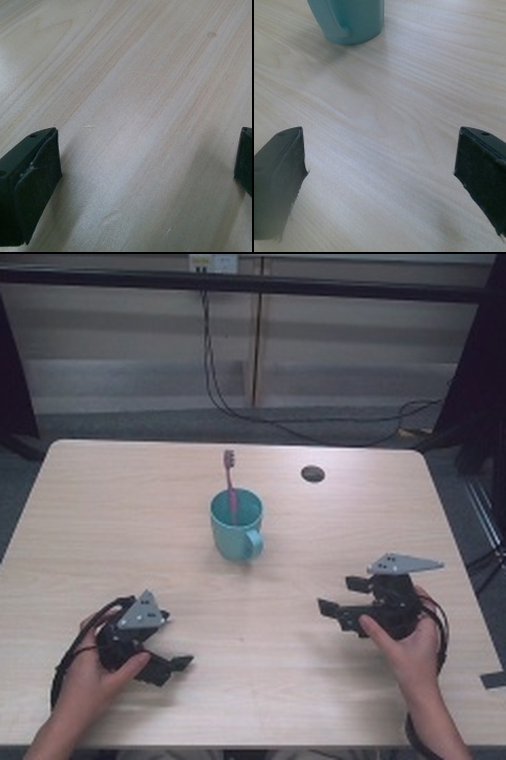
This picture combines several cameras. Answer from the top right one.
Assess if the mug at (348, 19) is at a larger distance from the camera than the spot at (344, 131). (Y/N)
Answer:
Y.
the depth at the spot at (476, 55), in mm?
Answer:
About 211mm.
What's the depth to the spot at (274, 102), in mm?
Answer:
About 205mm.
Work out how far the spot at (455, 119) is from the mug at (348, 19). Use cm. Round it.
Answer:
About 13cm.
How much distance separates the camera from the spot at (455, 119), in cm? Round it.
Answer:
About 17cm.
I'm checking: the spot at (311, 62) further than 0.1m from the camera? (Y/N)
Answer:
Y.
